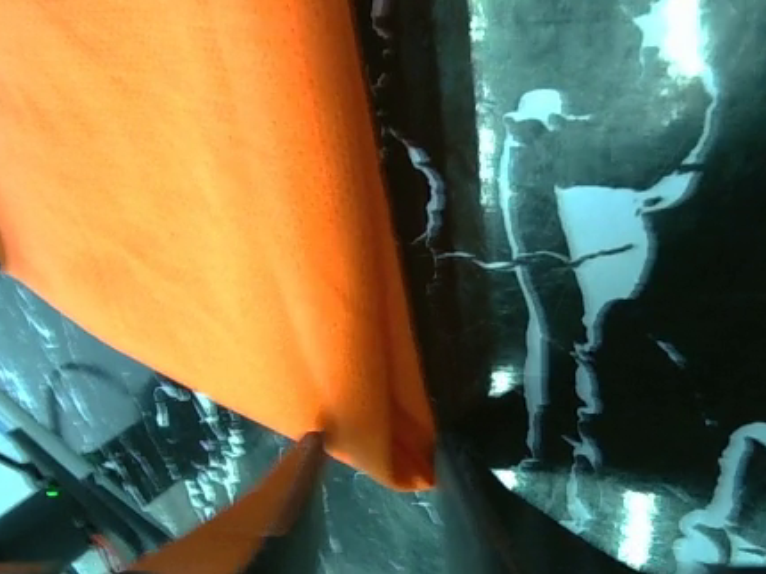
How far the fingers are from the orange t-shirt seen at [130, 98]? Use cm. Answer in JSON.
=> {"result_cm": 8.5}
